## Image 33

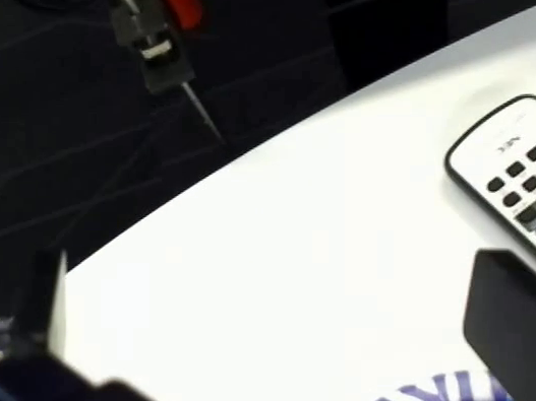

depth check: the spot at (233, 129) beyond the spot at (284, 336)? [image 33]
yes
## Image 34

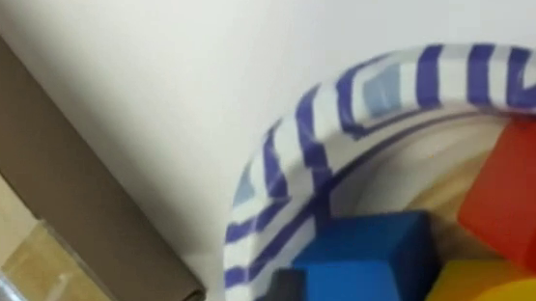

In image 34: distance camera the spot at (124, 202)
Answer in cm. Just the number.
31.6
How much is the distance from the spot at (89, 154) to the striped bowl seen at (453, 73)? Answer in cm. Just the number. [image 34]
20.9
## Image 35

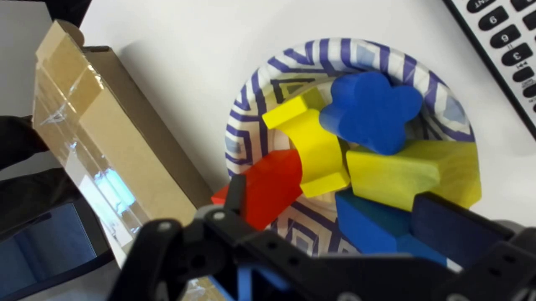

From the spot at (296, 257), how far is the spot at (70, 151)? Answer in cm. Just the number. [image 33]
101.9
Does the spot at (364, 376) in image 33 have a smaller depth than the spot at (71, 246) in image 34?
no
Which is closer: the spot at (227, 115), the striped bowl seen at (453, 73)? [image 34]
striped bowl seen at (453, 73)
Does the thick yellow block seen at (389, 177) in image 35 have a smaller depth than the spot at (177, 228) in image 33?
yes
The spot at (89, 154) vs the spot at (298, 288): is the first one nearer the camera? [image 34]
no
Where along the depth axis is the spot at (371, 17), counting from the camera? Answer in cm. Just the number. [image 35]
17.9
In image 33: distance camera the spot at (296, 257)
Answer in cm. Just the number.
36.4
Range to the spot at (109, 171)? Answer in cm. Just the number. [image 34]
32.5
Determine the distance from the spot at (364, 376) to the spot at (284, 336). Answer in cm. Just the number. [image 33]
3.9
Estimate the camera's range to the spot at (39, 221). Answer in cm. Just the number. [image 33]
128.2
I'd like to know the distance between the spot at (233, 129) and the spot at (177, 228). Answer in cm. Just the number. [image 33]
88.4
